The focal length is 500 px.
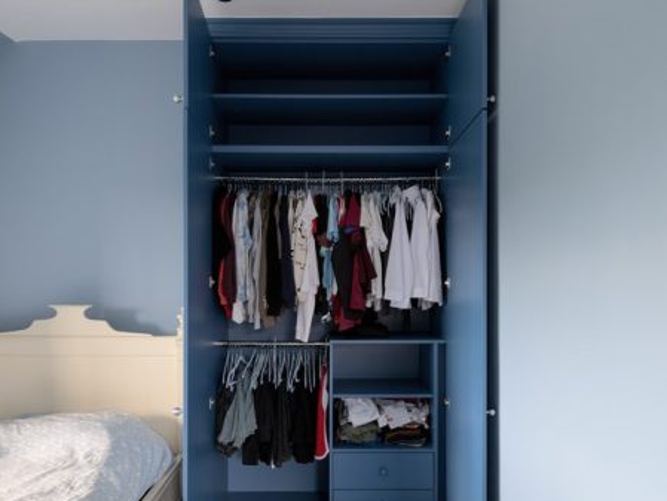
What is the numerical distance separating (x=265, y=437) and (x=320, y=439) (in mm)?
276

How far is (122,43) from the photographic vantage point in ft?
9.23

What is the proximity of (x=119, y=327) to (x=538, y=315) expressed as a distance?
2150 millimetres

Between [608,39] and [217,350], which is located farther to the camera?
[217,350]

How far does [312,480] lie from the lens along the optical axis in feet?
9.19

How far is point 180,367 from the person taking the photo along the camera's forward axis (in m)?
2.59

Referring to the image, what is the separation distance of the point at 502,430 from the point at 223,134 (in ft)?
6.79

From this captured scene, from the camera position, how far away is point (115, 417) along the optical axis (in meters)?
2.33

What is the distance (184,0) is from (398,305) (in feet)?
5.23

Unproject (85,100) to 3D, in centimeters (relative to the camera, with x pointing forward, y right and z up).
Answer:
(280, -135, 81)

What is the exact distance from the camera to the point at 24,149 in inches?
110

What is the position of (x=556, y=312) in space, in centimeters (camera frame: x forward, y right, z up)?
(144, 64, -18)

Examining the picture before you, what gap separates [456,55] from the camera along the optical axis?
92.8 inches

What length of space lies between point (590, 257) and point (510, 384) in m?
0.70

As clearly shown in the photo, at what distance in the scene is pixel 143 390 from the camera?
2573mm

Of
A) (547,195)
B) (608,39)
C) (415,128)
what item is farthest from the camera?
(415,128)

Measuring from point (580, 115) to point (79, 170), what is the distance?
98.1 inches

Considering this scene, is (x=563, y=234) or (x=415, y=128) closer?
(x=563, y=234)

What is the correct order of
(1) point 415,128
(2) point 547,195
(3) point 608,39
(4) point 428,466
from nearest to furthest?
1. (3) point 608,39
2. (2) point 547,195
3. (4) point 428,466
4. (1) point 415,128

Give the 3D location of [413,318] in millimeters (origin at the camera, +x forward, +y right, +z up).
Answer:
(2876, 460, -401)

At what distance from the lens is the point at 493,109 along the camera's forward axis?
1.97 meters

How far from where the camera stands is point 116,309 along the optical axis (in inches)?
107

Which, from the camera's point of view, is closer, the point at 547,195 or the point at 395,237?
the point at 547,195
